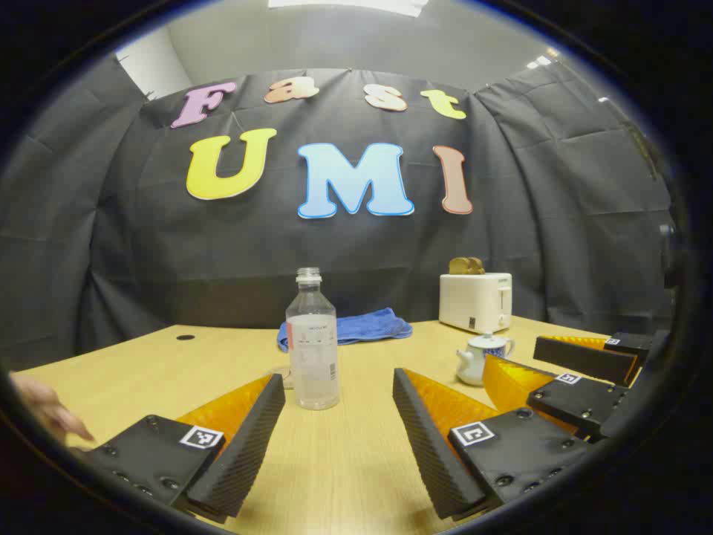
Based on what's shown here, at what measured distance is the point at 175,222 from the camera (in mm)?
660

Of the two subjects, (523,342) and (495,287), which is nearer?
(523,342)

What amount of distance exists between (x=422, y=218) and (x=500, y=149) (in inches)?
19.84

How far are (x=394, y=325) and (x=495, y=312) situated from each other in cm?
27.5

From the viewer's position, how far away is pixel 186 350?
1.477ft

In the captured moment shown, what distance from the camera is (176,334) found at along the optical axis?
566 mm

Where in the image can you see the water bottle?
(312, 342)

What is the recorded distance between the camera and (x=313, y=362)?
0.857 feet

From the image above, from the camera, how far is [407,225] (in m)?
0.770

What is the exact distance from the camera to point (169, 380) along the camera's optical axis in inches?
11.00

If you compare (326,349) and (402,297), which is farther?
(402,297)

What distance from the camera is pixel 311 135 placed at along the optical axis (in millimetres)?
745

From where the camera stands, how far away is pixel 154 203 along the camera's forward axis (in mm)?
646

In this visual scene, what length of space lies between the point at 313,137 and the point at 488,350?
88.6 cm

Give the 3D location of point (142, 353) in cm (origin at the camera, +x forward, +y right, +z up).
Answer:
(37.0, -52.2, -24.4)

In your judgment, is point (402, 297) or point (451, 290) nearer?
point (451, 290)

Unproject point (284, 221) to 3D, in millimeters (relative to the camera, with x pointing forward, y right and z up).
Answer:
(717, -225, 166)

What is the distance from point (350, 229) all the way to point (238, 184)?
43.0 cm
